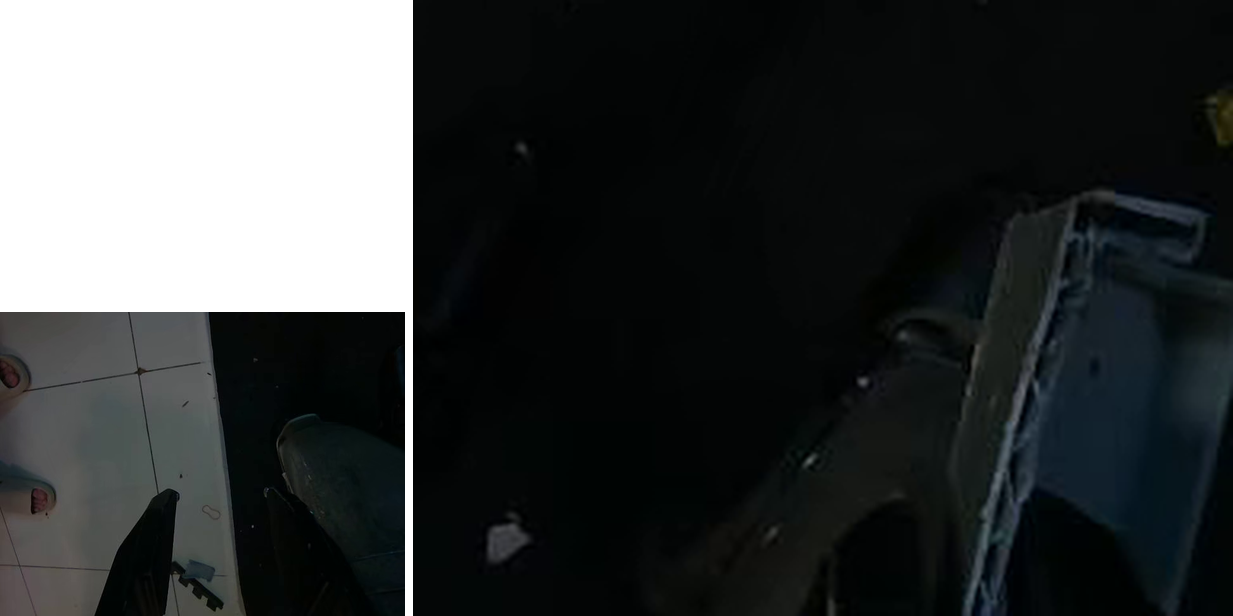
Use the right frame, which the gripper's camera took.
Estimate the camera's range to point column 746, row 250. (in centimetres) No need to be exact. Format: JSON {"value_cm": 63}
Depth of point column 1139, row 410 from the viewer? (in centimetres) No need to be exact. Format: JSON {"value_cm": 14}
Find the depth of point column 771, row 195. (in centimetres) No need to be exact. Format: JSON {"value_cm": 63}
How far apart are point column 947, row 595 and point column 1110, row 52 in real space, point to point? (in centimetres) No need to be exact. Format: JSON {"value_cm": 56}
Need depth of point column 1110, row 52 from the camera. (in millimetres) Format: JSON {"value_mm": 613}
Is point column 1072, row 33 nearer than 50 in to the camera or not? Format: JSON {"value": true}
